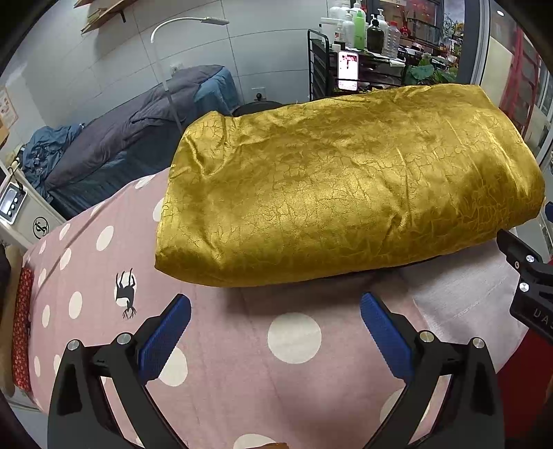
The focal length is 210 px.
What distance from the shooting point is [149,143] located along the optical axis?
79.0 cm

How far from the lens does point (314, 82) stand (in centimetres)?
97.8

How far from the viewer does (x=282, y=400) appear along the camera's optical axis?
0.685 feet

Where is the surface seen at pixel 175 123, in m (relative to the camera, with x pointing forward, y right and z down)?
(0.735, -0.426, -0.453)

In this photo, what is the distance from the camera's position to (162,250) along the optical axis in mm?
190

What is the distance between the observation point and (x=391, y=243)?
0.170 metres

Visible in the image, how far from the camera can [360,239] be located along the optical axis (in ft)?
0.563

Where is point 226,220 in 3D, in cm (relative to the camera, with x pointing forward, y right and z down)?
(19.5, -4.7, -1.0)

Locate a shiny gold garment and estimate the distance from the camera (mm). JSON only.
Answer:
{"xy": [345, 193], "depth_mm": 178}

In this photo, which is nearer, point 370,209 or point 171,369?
point 370,209

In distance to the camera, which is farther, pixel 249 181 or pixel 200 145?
pixel 200 145

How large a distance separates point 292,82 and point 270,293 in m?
1.403

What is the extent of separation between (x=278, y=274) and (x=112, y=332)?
0.369 meters

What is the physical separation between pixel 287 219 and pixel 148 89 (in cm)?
175.4

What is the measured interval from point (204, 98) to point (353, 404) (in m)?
1.069

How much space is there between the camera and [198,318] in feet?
0.944

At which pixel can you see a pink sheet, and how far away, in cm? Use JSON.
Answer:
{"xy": [221, 373], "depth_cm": 23.8}

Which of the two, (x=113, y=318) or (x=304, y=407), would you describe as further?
(x=113, y=318)

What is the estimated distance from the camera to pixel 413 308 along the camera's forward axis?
226 millimetres
